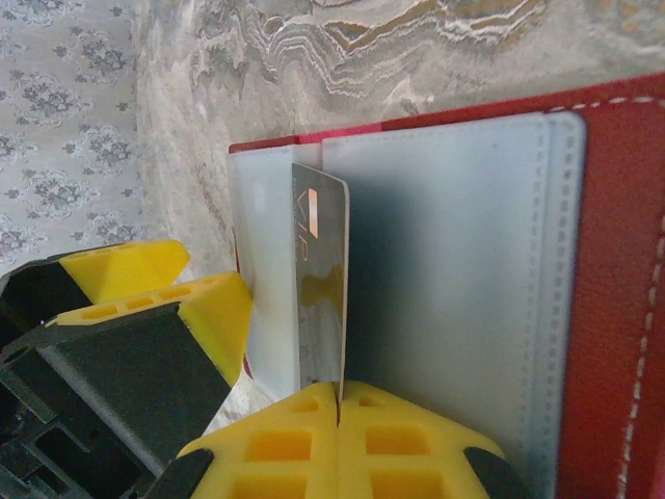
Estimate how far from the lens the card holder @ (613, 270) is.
Somewhere near 5.5 centimetres.
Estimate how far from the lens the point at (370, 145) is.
Somewhere near 9.4 centimetres.
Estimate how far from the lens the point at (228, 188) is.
Somewhere near 20.5 centimetres.
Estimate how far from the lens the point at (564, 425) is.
Somewhere near 6.3 centimetres.
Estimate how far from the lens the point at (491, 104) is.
Somewhere near 7.1 centimetres.
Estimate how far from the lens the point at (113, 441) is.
Somewhere near 12.2 centimetres.
